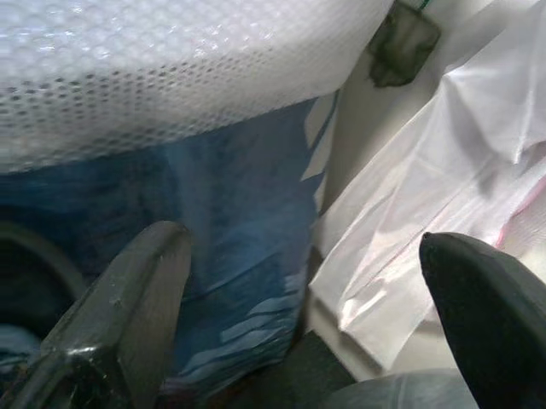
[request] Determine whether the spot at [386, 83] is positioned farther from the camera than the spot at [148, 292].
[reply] Yep.
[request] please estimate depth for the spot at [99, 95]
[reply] The camera is 21.9 centimeters from the spot at [99, 95].
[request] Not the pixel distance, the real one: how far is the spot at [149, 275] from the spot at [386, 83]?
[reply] Looks like 48.4 centimeters.
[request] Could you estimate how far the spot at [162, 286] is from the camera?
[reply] It's roughly 7.5 centimeters from the lens.
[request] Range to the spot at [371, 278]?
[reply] About 51.3 centimeters from the camera.
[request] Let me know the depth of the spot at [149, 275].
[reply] It's 6.9 centimeters away.
